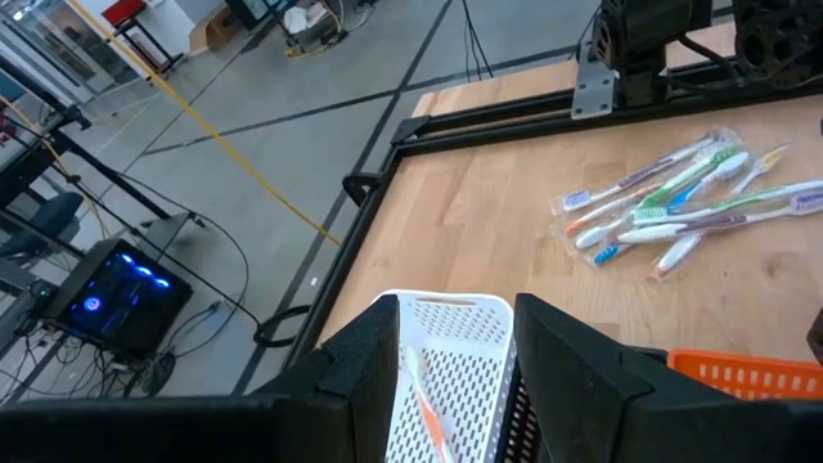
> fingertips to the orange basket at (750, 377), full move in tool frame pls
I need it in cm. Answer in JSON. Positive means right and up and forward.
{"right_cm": 21.6, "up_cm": -12.9, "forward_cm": 13.3}
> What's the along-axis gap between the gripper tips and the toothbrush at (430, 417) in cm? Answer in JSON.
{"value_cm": 21.0}
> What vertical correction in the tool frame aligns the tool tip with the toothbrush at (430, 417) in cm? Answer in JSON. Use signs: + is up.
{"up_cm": -23.6}
